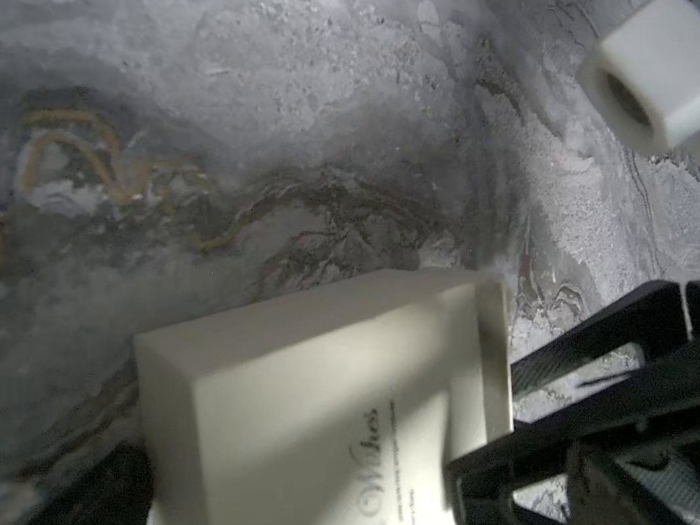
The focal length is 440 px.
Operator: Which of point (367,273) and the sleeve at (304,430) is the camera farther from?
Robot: point (367,273)
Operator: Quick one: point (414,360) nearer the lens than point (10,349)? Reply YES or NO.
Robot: NO
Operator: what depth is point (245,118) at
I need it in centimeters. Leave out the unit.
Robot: 11.2
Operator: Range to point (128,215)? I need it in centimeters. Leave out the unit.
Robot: 9.6
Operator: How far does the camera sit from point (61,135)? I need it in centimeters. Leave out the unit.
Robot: 8.8
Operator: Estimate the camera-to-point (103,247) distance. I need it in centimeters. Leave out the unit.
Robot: 9.4
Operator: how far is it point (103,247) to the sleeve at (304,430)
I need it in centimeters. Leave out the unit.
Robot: 5.5
